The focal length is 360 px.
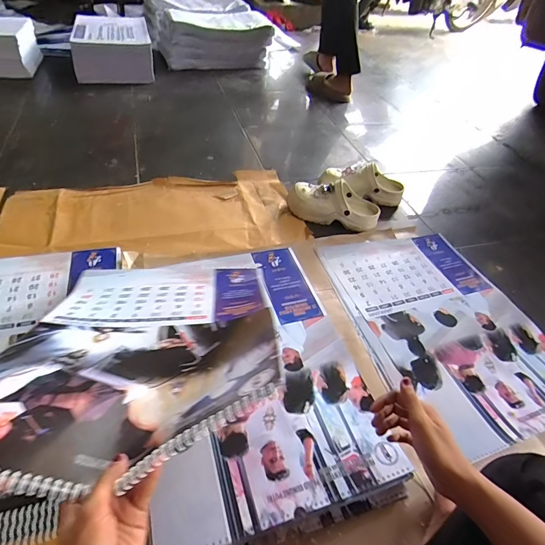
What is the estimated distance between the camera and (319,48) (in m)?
1.85

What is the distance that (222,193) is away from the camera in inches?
42.14

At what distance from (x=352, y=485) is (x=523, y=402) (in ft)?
1.29

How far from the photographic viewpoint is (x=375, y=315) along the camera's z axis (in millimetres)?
798

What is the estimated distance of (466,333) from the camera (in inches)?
31.03

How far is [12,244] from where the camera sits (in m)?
0.84

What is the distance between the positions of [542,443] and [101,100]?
69.71 inches

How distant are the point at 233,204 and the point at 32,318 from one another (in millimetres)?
558

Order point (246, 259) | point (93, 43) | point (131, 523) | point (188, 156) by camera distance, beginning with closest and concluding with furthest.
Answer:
point (131, 523) < point (246, 259) < point (188, 156) < point (93, 43)

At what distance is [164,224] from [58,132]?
0.65 m

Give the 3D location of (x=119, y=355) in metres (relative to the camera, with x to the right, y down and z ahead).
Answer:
(-0.222, 0.121, 0.527)

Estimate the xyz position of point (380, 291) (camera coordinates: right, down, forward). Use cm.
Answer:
(25.4, 4.6, 85.7)

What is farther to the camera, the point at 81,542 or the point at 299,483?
the point at 299,483

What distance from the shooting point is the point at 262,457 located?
54.3cm

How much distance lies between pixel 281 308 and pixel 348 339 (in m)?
0.15

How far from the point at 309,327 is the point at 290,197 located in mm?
454

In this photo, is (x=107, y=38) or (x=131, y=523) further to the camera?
(x=107, y=38)

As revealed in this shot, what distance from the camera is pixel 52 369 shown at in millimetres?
463

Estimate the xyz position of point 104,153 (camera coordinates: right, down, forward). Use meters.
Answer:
(-0.540, -0.381, 1.166)

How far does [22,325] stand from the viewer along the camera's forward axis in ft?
2.28

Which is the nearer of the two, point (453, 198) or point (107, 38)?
point (453, 198)

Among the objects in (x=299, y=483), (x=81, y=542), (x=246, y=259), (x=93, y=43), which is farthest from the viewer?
(x=93, y=43)

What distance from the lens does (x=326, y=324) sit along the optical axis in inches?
28.77
